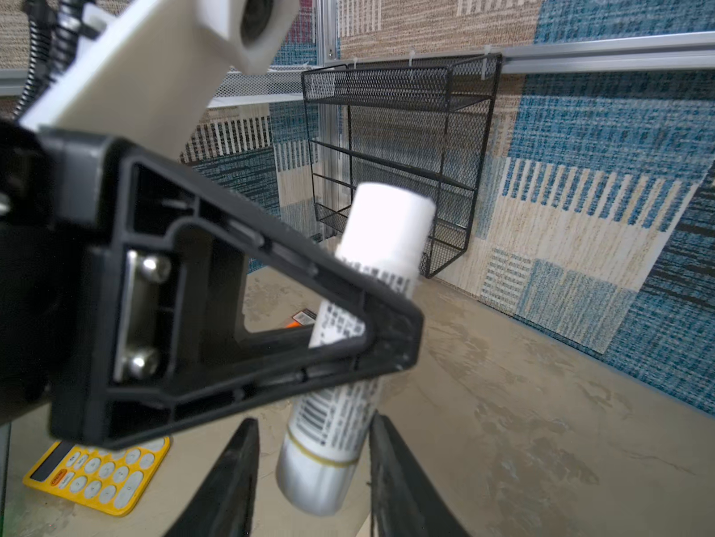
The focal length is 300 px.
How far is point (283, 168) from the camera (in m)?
0.750
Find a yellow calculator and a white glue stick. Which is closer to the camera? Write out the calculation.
Yellow calculator: pixel (98, 478), depth ≈ 34.5 cm
White glue stick: pixel (390, 219), depth ≈ 8.1 cm
Comparison: 8.1 < 34.5
Closer: white glue stick
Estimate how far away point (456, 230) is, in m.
0.584
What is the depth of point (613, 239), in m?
0.429
